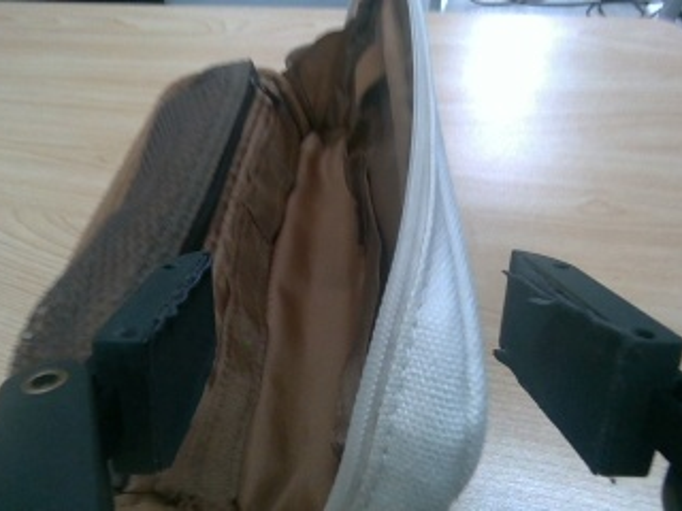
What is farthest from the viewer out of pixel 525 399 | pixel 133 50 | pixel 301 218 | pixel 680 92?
pixel 133 50

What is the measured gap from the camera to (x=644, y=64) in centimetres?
30.8

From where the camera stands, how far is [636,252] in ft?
0.685

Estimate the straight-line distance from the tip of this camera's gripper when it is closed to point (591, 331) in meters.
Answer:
0.053

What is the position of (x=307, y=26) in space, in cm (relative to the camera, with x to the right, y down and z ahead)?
(-2.7, -18.5, 37.2)

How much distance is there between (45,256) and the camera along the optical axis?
0.222m

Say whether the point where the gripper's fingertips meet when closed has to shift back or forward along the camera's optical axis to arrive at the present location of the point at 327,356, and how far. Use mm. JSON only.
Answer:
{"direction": "forward", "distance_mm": 65}

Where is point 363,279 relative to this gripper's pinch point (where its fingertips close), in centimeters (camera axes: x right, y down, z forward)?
(0.6, 0.2, 8.5)

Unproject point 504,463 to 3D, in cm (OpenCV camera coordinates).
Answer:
(5.4, 6.9, 15.5)

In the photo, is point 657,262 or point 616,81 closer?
point 657,262

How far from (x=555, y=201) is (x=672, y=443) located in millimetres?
182

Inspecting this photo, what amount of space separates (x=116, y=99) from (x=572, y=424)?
13.21 inches

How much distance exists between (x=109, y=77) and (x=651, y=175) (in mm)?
354

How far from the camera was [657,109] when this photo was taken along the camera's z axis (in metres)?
0.276

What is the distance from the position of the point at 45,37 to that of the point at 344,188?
1.117 ft

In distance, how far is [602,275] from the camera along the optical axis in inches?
7.95

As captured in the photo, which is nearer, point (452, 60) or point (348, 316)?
point (348, 316)

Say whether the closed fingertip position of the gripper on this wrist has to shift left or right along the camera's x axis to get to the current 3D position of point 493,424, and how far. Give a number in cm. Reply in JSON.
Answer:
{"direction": "right", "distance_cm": 4.9}

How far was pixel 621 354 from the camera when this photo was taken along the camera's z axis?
0.069m

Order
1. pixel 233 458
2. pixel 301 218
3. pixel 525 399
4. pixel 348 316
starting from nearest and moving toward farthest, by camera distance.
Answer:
pixel 233 458
pixel 525 399
pixel 348 316
pixel 301 218

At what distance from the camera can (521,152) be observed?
0.257 m

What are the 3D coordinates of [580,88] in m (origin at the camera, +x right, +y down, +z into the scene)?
(0.149, -0.104, 0.294)

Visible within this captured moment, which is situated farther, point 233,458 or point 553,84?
point 553,84

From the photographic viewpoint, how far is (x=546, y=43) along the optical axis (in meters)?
0.333

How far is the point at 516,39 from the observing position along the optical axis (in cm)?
33.8

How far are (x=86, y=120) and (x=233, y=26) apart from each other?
0.498ft

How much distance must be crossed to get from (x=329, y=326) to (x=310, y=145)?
11.0 centimetres
